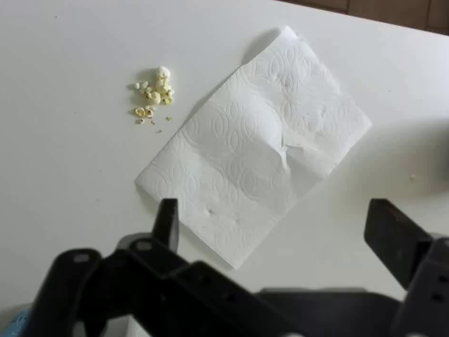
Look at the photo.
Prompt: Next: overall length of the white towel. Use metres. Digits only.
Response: 0.275

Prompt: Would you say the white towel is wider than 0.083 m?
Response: Yes

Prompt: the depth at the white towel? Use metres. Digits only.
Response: 0.448

